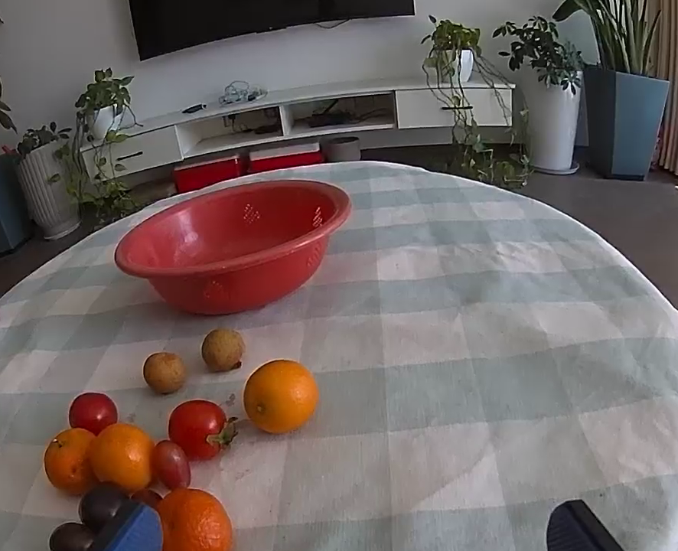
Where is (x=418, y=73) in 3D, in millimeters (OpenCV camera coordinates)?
(384, -1042, 2215)

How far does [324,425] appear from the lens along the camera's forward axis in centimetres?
24.5

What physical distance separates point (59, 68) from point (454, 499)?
2.758 meters

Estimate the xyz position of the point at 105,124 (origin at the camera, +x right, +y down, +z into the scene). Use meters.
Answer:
(-1.135, -0.798, 2.048)

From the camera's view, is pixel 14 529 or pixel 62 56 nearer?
pixel 14 529

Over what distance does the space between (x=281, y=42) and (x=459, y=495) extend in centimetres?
236.4

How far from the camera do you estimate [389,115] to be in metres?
2.153

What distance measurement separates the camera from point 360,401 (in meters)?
0.258

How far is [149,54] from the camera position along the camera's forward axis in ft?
6.815

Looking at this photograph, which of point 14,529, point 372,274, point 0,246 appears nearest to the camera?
point 14,529

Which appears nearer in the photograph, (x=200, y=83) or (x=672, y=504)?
(x=672, y=504)

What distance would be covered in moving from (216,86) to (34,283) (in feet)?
6.660

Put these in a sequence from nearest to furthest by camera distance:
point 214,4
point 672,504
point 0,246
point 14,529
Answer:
point 672,504, point 14,529, point 214,4, point 0,246

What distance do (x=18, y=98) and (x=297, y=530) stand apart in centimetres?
287.0

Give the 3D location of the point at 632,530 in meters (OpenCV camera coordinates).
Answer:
(0.133, 0.107, 0.156)

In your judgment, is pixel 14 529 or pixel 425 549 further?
pixel 14 529

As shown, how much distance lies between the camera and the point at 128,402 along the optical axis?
282mm

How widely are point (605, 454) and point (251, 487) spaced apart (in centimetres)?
18.3

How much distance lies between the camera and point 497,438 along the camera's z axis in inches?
8.71

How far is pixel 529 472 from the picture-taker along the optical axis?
19.8cm

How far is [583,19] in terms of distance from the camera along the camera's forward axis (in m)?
1.946

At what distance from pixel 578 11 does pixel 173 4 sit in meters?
1.949

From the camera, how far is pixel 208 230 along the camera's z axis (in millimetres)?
451
